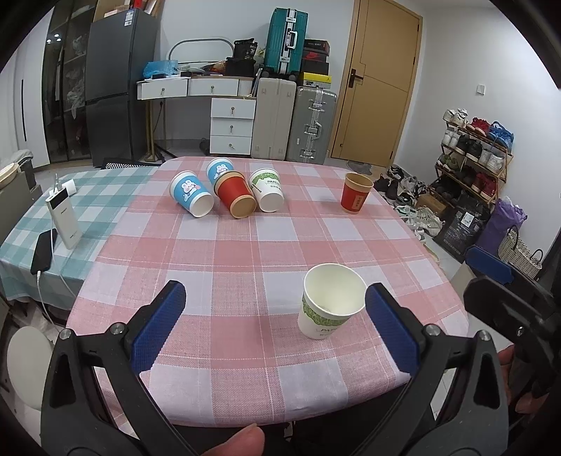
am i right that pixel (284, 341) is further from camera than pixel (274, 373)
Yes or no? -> yes
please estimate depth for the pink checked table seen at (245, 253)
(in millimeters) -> Around 408 millimetres.
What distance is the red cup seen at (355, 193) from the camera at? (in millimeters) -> Approximately 550 millimetres.
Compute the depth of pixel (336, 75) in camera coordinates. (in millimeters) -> Close to 2297 millimetres.
